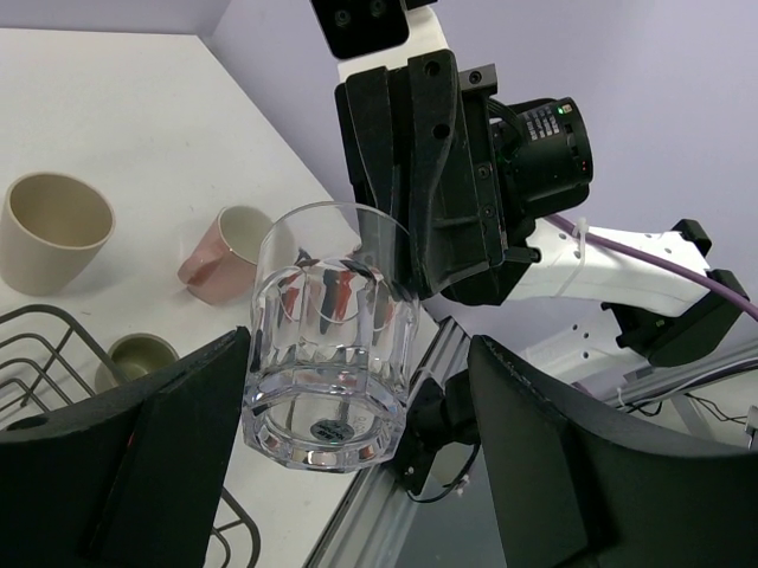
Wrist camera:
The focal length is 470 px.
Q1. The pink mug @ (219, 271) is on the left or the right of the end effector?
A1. The answer is left.

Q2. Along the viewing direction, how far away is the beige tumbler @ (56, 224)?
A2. Depth: 16.9 inches.

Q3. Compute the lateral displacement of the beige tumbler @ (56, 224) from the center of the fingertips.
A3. Approximately 11.7 inches left.

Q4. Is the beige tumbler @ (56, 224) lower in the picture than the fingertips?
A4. No.

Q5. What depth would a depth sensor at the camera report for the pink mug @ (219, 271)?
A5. Roughly 19.9 inches.

